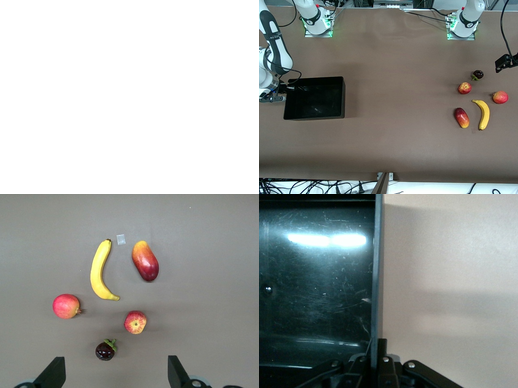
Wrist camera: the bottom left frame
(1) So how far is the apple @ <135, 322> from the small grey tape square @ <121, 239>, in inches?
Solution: I get 10 inches.
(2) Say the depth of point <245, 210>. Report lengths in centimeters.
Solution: Somewhere near 52 centimeters.
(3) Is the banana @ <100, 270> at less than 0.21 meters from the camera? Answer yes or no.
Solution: No.
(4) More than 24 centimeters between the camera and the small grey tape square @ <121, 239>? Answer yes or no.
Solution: Yes.
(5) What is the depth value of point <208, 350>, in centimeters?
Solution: 58 centimeters from the camera.
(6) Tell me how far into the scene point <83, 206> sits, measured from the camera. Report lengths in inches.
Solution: I'd estimate 21 inches.
